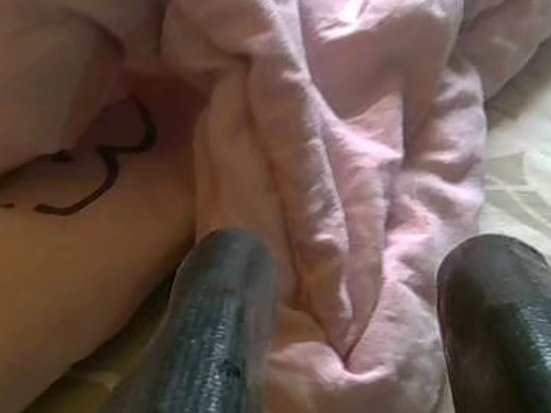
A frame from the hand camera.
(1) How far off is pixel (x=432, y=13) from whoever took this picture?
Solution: Depth: 18.5 cm.
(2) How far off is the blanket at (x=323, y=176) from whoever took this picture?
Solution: Depth: 14.5 cm.
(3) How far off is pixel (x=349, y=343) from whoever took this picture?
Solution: Depth: 14.4 cm.
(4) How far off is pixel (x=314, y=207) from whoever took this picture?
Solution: Depth: 14.3 cm.
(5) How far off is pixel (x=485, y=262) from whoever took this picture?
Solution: Depth: 8.4 cm.
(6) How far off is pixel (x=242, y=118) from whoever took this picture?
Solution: Depth: 14.6 cm.
